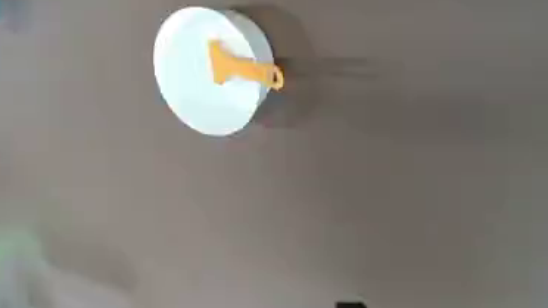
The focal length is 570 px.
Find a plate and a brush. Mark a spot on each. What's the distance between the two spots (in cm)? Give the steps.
Plate: at (205, 72), depth ≈ 54.2 cm
Brush: at (245, 67), depth ≈ 48.9 cm
Difference in the image plane ≈ 3.4 cm
Depth difference = 54.2 - 48.9 = 5.3 cm
Straight-line distance = sqrt(difference in the image plane^2 + depth difference^2) = sqrt(3.4^2 + 5.3^2) = 6.3 cm
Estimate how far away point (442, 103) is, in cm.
43.8
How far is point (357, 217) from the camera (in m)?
0.518
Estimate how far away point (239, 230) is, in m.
0.617
